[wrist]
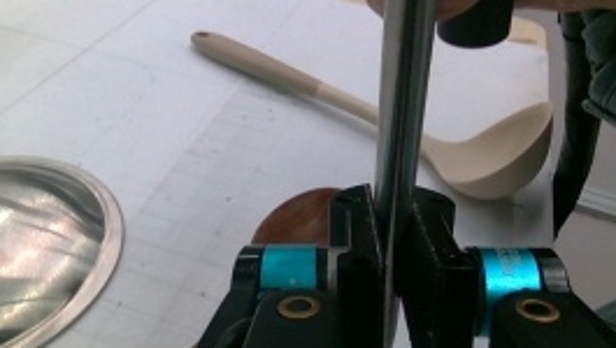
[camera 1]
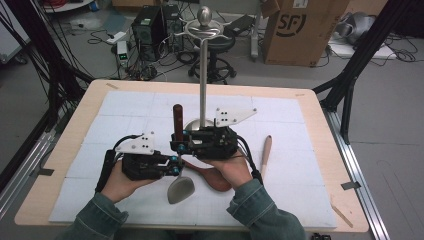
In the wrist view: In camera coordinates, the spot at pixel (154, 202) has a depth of 30 centimetres.
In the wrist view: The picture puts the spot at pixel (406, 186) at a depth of 9 centimetres.
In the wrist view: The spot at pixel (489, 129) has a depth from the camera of 35 centimetres.
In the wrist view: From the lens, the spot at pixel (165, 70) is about 41 centimetres away.
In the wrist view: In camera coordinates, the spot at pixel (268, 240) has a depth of 27 centimetres.
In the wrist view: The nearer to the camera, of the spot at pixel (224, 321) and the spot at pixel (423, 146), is the spot at pixel (224, 321).
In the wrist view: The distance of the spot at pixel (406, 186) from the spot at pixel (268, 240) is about 19 centimetres.
